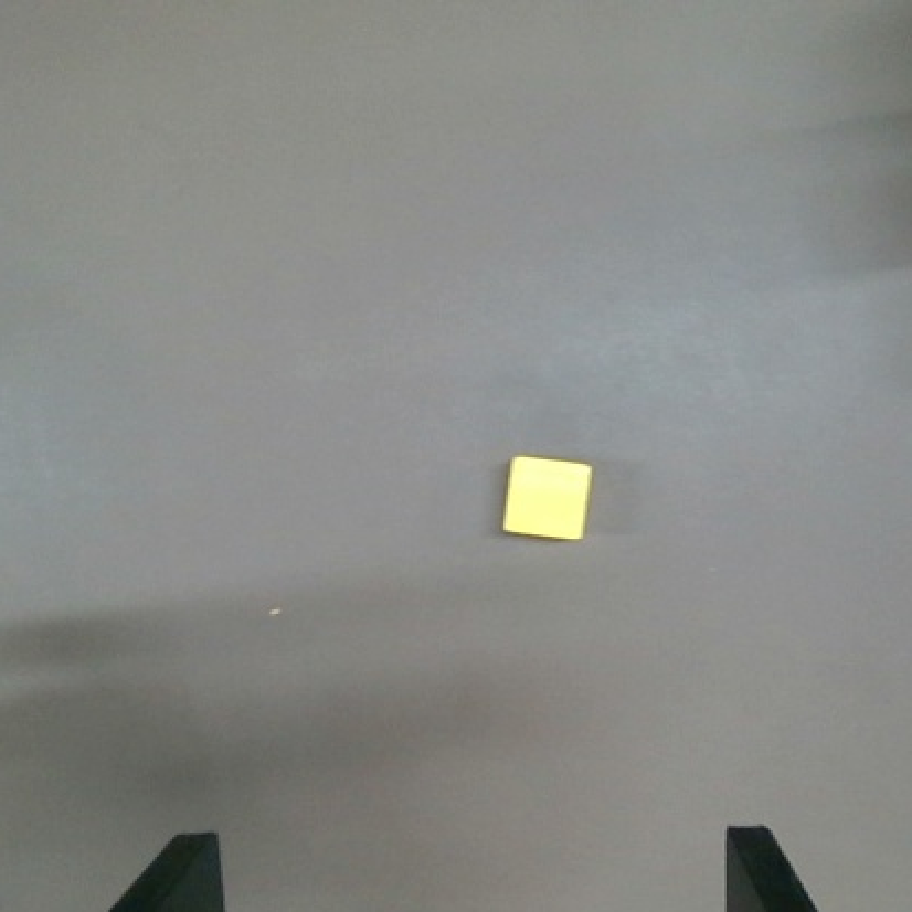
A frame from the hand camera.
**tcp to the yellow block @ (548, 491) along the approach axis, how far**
408 mm more.

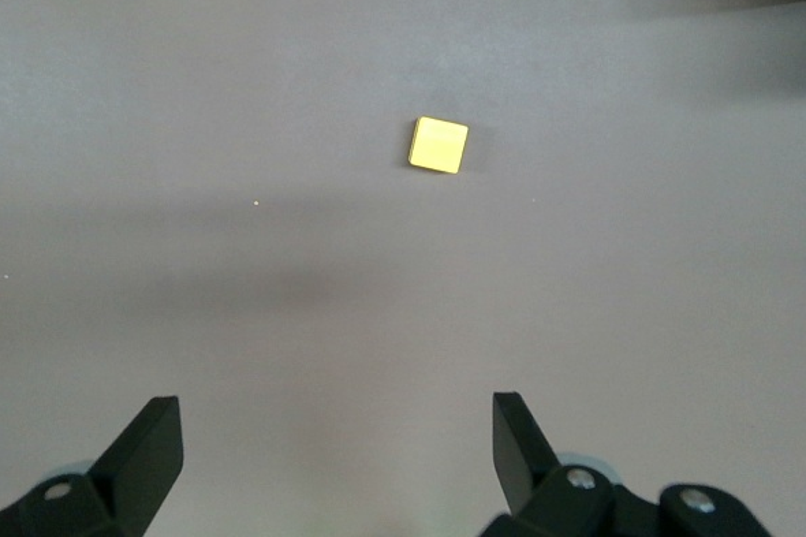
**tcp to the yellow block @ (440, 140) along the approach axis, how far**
397 mm more.

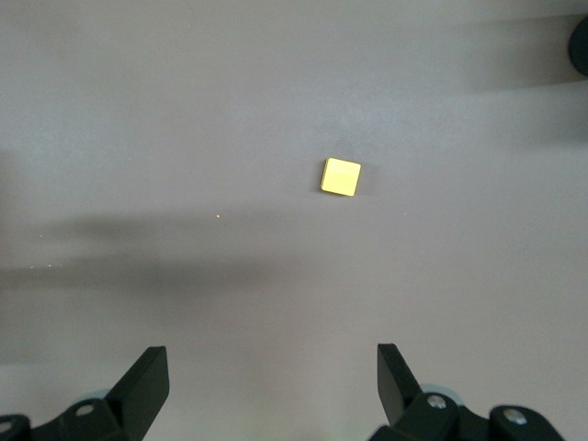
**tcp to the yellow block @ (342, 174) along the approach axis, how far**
396 mm more.

